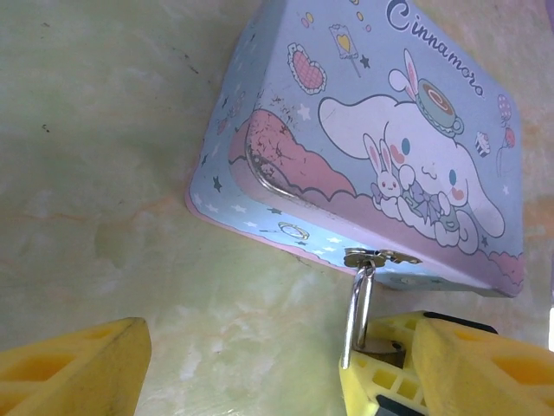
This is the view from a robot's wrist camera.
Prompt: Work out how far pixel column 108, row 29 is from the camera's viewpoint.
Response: Its depth is about 163 mm.

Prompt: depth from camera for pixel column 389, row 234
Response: I'd say 133 mm.

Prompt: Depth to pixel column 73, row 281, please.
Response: Somewhere near 137 mm.

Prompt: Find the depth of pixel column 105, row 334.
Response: 79 mm, roughly.

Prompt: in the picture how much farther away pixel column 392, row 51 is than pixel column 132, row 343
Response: Close to 70 mm.

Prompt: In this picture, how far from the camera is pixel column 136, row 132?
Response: That's 161 mm.

